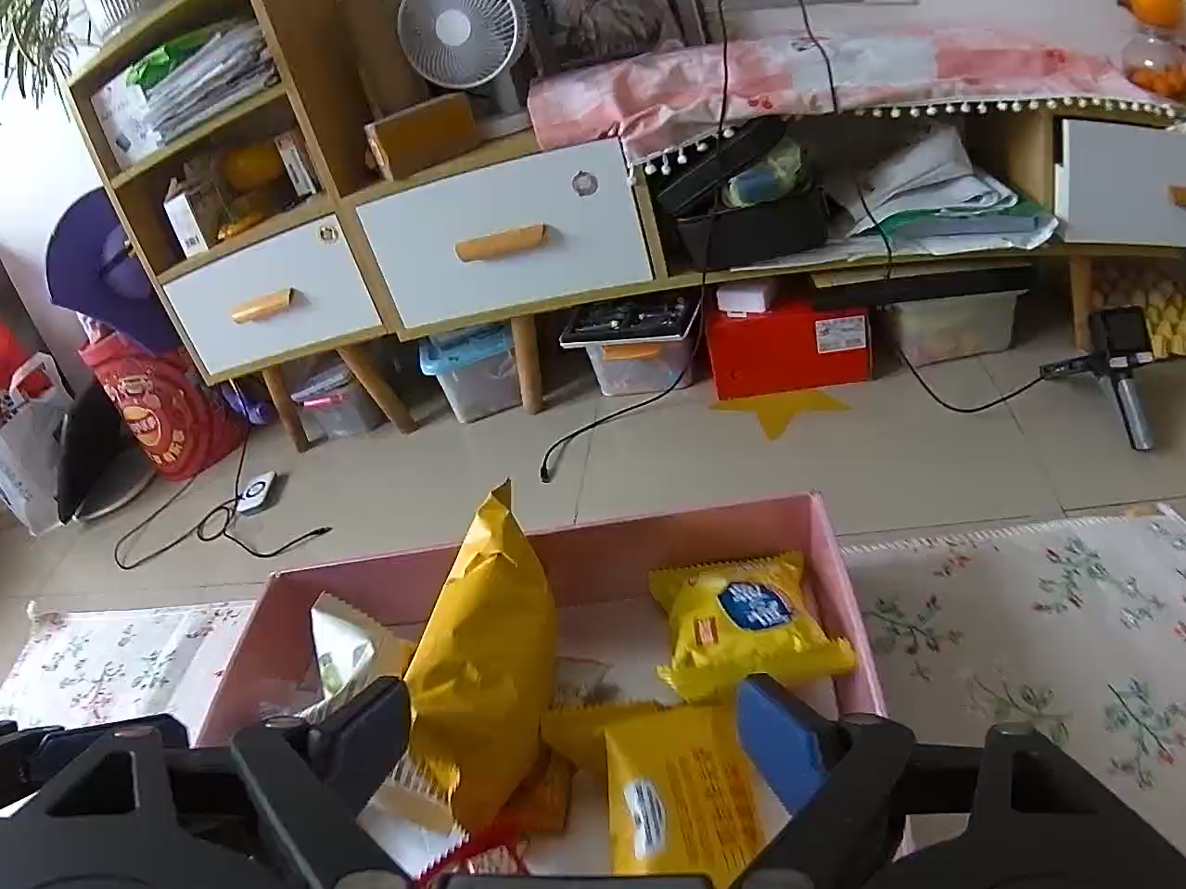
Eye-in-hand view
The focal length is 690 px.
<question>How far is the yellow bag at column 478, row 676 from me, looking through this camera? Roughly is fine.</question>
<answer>around 0.21 metres</answer>
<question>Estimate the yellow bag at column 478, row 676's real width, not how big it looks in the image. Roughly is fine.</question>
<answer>around 0.05 metres</answer>
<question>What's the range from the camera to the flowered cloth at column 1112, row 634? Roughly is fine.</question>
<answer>around 0.21 metres</answer>
